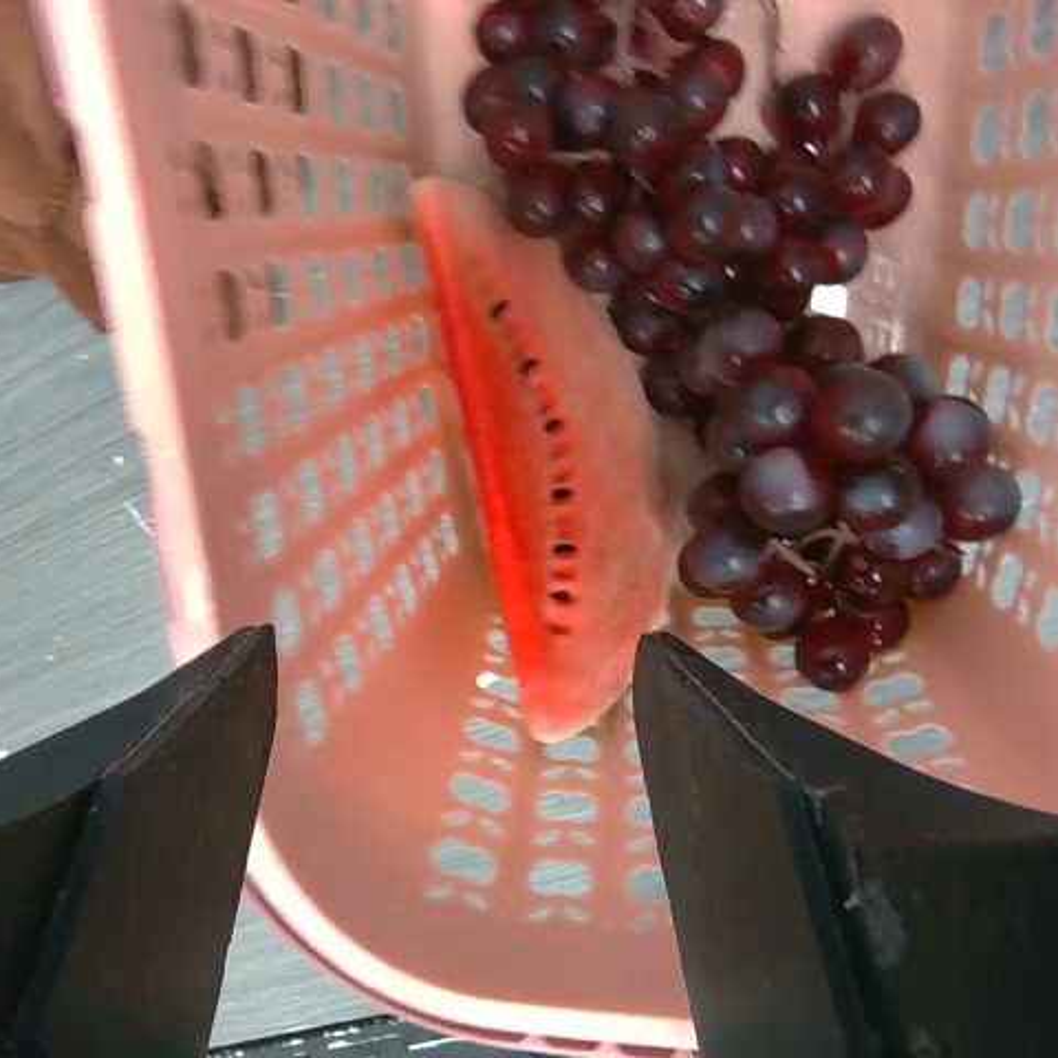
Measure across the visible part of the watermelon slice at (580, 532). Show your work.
Actual size ≈ 13.3 cm
Endpoints: (516, 233), (617, 699)
Apparent size = √((617 − 516)² + (699 − 233)²) = 477 px
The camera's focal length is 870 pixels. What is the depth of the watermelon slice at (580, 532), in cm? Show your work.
Distance = focal length × actual size ÷ apparent size = 870 × 13.3 ÷ 477 = 24.3 cm
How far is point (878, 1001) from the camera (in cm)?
6.6
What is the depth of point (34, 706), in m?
0.389
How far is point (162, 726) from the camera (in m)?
0.097
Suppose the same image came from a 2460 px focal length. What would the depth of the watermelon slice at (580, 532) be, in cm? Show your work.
Distance = focal length × actual size ÷ apparent size = 2460 × 13.3 ÷ 477 = 68.6 cm
